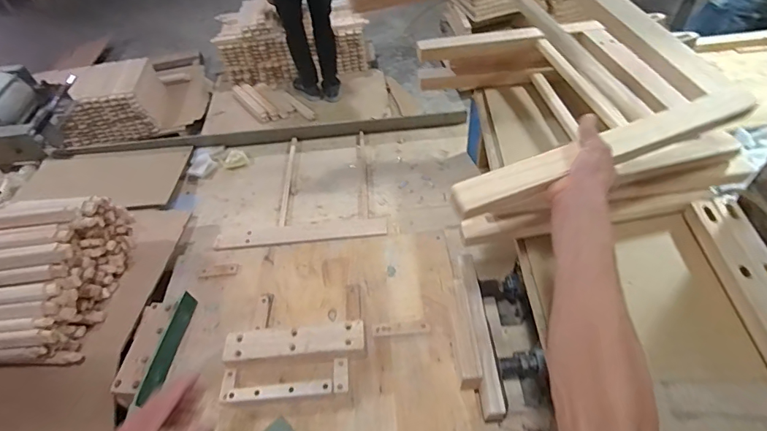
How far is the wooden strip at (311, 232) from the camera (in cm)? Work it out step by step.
Edges: (215, 240), (388, 226)
True size ≈ 41.0 cm
Apparent size = √((388 − 215)² + (240 − 226)²) = 174 px
Focal length ≈ 430 px
Depth = focal length × true size ÷ apparent size = 430 × 41.0 ÷ 174 = 101.3 cm
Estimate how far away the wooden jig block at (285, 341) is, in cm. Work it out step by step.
Edges: (223, 347), (365, 335)
True size ≈ 26.2 cm
Apparent size = √((365 − 223)² + (347 − 335)²) = 143 px
Depth = focal length × true size ÷ apparent size = 430 × 26.2 ÷ 143 = 78.8 cm
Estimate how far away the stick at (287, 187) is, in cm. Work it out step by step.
Edges: (294, 137), (281, 226)
True size ≈ 24.3 cm
Apparent size = √((294 − 281)² + (226 − 137)²) = 90 px
Depth = focal length × true size ÷ apparent size = 430 × 24.3 ÷ 90 = 116.1 cm
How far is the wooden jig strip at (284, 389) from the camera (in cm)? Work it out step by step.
Edges: (220, 388), (349, 375)
True size ≈ 22.8 cm
Apparent size = √((349 − 220)² + (388 − 375)²) = 130 px
Depth = focal length × true size ÷ apparent size = 430 × 22.8 ÷ 130 = 75.4 cm
